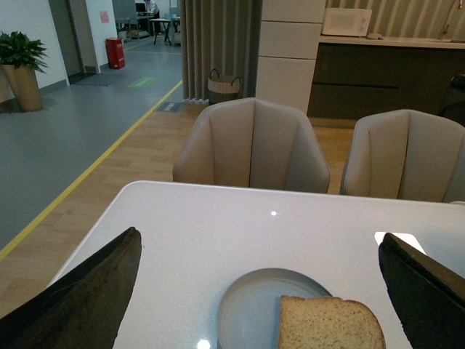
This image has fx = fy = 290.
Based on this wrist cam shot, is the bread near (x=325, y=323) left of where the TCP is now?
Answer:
no
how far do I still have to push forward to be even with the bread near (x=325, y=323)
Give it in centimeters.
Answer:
Projected onto the approach axis, the distance from the fingertips to the bread near (x=325, y=323) comes to 17.3 centimeters.
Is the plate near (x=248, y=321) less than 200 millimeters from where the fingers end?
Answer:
no
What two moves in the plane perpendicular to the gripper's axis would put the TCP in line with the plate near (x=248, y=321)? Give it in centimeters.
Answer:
Aligning the claw with the plate near (x=248, y=321) in the end effector's frame takes 1.6 centimeters right and 34.1 centimeters down.
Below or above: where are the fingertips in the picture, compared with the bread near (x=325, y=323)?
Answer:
The fingertips appear above the bread near (x=325, y=323) in the picture.
